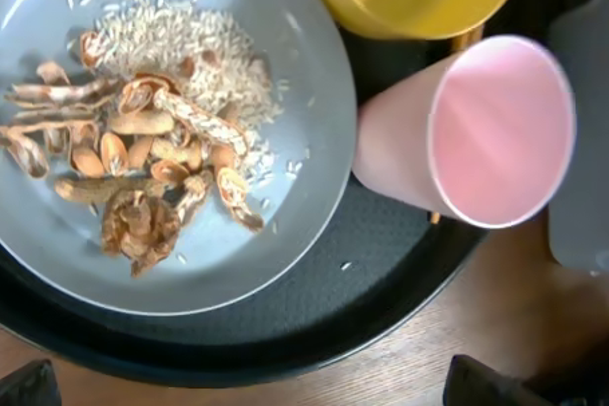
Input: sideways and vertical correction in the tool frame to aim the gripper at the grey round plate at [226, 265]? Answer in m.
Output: You'd move 0.015 m to the left and 0.048 m down.
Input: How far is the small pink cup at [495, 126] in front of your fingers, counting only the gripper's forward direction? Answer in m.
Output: Roughly 0.145 m ahead of the tips.
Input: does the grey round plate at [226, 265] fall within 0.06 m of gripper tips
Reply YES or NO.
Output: NO
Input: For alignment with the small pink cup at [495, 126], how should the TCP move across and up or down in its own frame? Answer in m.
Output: Aligning the claw with the small pink cup at [495, 126] in the gripper's frame takes 0.121 m to the right and 0.022 m up.
